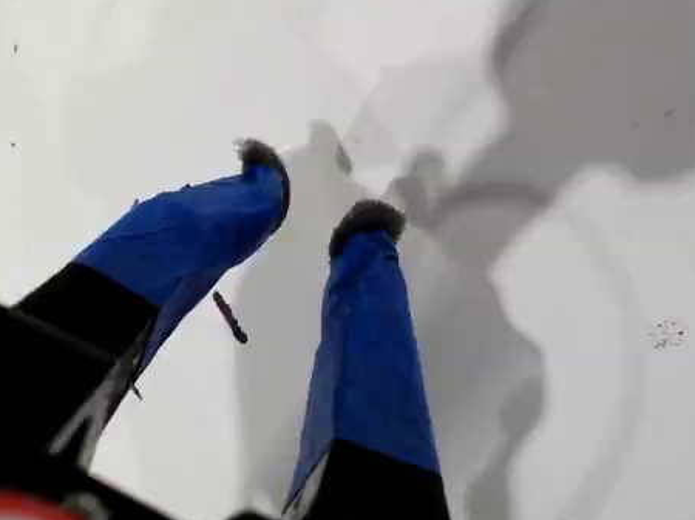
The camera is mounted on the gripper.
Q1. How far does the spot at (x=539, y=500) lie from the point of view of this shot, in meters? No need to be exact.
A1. 0.19 meters

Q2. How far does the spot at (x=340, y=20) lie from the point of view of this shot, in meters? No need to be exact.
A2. 0.20 meters

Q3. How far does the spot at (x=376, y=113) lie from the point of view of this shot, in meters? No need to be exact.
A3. 0.20 meters

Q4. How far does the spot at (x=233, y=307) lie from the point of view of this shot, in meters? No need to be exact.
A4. 0.22 meters

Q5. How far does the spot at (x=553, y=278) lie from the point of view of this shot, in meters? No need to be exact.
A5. 0.18 meters

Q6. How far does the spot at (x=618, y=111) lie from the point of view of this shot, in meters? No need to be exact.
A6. 0.17 meters

